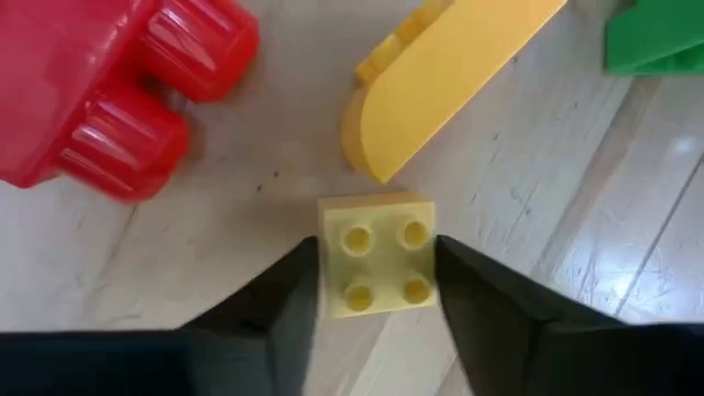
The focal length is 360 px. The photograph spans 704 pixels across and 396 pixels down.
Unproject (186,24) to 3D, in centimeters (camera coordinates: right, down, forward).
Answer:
(-3.6, -3.7, 7.7)

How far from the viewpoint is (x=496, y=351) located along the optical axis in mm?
70

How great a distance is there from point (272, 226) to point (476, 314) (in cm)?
6.5

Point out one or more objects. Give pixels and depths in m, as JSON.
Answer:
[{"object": "red brick", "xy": [110, 99], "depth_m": 0.077}, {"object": "small yellow four-stud brick", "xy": [374, 264], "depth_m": 0.100}, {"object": "curved yellow brick", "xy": [440, 77], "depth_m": 0.083}]

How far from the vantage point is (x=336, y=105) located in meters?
0.111

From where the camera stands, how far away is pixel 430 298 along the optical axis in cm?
10.4

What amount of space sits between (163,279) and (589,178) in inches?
5.92

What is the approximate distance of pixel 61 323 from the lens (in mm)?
107

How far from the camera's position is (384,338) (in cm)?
12.7

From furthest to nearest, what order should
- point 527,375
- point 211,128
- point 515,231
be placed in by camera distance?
point 515,231 → point 211,128 → point 527,375

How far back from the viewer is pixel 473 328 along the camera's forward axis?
0.262ft

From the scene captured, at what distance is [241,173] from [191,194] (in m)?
0.016

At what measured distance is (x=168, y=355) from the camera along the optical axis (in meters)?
0.035

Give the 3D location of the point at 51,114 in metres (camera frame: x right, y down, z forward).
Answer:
(-0.060, -0.016, 0.071)

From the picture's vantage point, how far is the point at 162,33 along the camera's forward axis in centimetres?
7.6

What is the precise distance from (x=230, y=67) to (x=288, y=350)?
0.064 meters

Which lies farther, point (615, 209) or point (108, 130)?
point (615, 209)

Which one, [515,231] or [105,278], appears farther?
[515,231]
